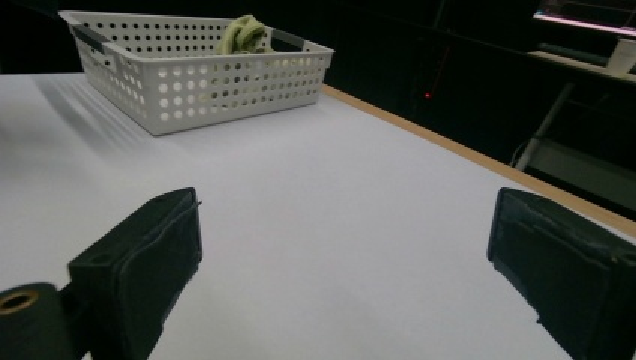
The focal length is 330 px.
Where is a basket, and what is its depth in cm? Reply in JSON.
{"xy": [203, 83], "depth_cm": 35.4}
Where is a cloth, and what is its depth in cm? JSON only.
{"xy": [242, 35], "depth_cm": 41.6}
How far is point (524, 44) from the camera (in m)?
1.389
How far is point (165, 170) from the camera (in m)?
0.299
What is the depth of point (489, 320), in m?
0.222
